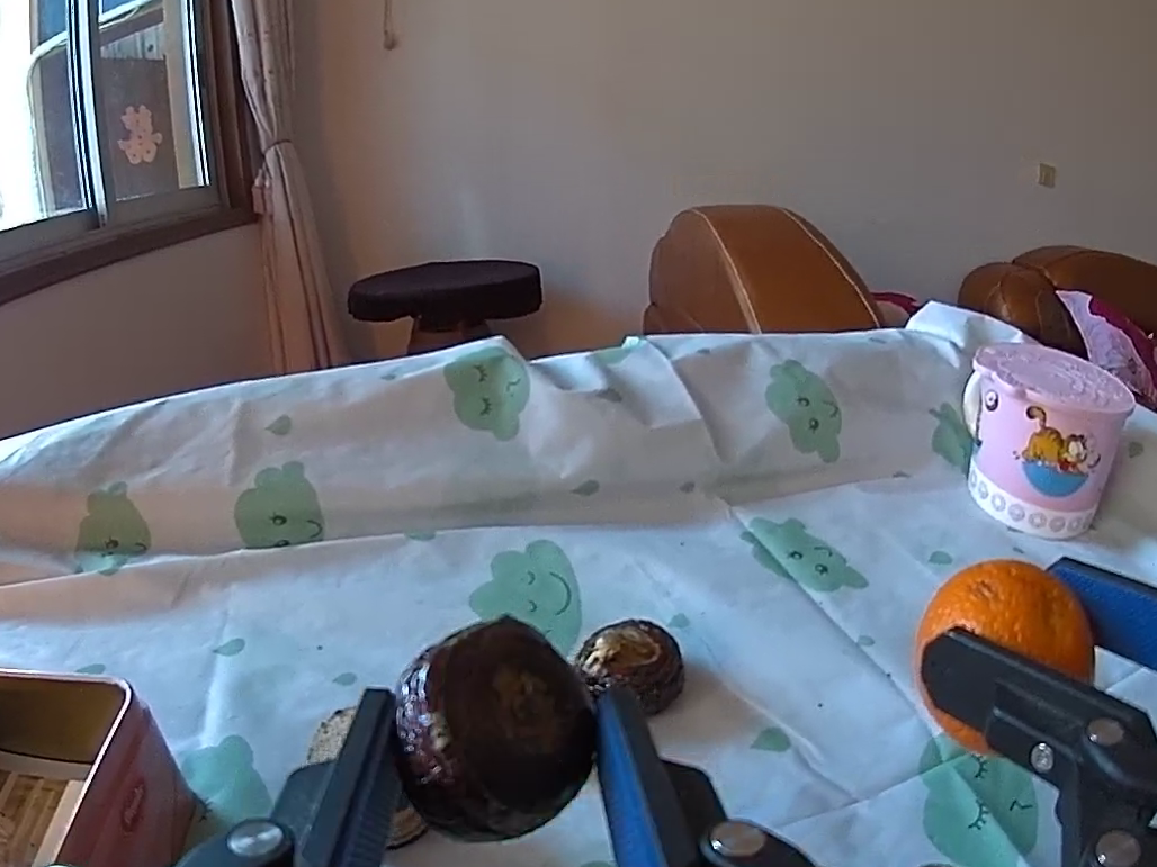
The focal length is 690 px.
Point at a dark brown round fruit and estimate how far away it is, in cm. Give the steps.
Location: (495, 718)
Edges: (459, 631), (526, 831)
Span in the image = √((526 − 459)² + (831 − 631)²) = 211 px
Real span ≈ 3.6 cm
Distance = focal length × real span / span in the image = 690 × 3.6 / 211 = 11.8 cm
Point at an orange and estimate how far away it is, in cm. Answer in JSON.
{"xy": [1008, 601], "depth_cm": 11.5}
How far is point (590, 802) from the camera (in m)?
0.189
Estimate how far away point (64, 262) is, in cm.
123.7
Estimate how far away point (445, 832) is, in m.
0.107
